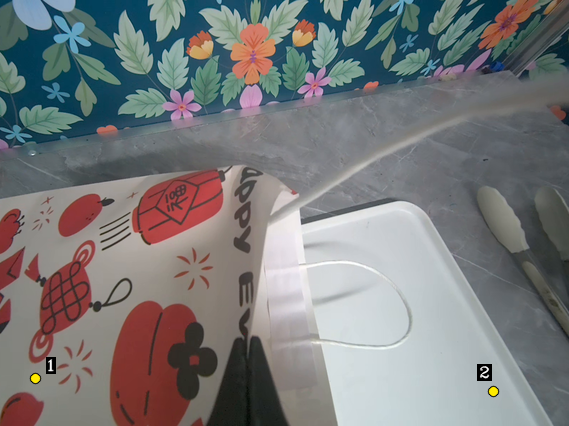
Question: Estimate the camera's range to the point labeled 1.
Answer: 12.3 cm

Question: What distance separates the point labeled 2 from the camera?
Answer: 29.5 cm

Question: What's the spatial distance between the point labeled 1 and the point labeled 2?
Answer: 42.3 cm

